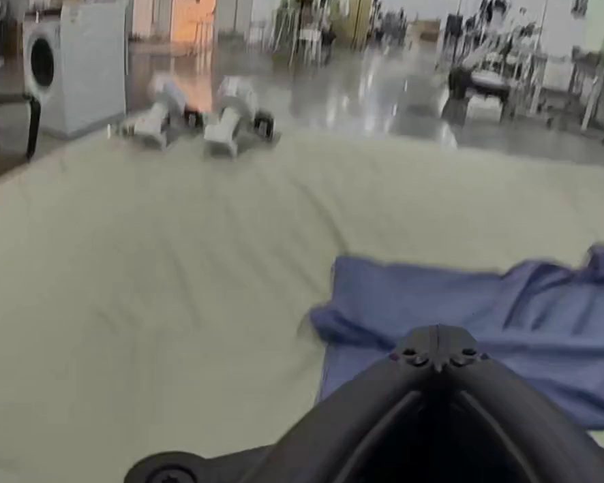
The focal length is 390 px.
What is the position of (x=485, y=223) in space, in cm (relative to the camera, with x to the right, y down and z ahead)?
(35.1, -2.8, 69.2)

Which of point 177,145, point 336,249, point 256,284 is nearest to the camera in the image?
point 256,284

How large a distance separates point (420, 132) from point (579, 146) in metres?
1.53

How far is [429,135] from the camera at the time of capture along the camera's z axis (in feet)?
9.32

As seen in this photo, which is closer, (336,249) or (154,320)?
(154,320)

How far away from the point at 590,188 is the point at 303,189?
2.516 feet

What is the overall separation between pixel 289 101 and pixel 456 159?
2.84 m

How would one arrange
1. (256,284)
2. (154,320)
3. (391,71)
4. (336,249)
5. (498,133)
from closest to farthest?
1. (154,320)
2. (256,284)
3. (336,249)
4. (498,133)
5. (391,71)

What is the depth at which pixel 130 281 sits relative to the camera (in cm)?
54.5

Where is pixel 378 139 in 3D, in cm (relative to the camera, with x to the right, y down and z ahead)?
(22.4, -30.5, 111.6)

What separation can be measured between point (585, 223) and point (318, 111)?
9.518 ft

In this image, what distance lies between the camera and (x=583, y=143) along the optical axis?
9.149 feet

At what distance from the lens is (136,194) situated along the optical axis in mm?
766

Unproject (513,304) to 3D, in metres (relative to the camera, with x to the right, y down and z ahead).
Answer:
(0.279, 0.097, 0.471)

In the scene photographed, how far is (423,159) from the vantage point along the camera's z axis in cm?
97.7

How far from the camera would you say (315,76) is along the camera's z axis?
4.59m

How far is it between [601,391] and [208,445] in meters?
0.42

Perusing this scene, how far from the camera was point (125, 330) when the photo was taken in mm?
465

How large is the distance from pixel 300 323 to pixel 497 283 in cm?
29.5

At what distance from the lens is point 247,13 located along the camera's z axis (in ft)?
21.14

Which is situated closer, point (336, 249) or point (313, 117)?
point (336, 249)

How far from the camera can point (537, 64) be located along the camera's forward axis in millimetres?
3565

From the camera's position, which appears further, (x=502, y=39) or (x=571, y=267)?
(x=502, y=39)
